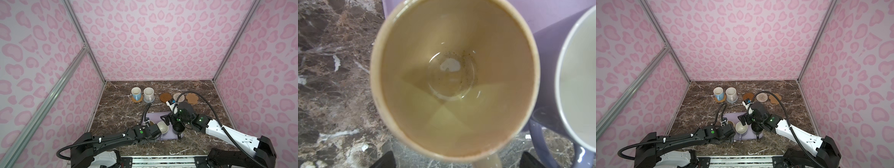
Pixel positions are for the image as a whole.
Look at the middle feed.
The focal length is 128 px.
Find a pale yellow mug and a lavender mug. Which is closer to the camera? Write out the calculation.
Pale yellow mug: pixel (452, 70), depth: about 13.6 cm
Lavender mug: pixel (550, 54), depth: about 7.6 cm
Comparison: 7.6 < 13.6
Closer: lavender mug
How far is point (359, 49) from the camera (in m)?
0.142
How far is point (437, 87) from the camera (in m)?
0.136
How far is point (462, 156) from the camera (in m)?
0.066
